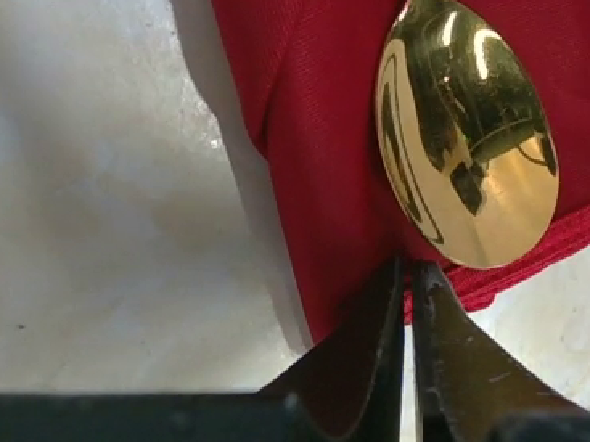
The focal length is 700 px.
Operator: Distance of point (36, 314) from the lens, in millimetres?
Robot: 121 millimetres.
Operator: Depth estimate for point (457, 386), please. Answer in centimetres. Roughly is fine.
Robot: 8 centimetres.
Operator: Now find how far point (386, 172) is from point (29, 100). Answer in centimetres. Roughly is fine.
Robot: 6 centimetres.
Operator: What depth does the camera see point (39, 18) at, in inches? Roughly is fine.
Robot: 4 inches.
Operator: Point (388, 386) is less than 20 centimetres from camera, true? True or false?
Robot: True.
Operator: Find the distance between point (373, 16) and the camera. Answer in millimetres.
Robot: 125 millimetres.
